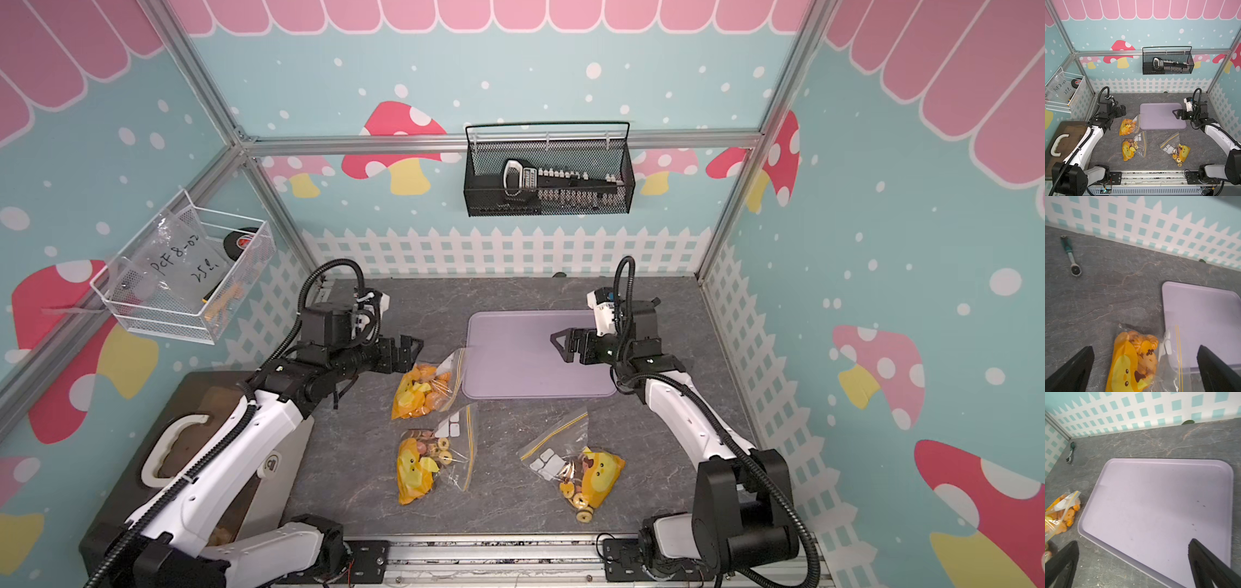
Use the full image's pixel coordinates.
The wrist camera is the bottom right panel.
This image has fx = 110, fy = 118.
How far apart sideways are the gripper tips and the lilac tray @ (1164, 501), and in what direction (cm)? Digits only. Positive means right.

8.3

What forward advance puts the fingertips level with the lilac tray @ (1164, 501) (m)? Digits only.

0.177

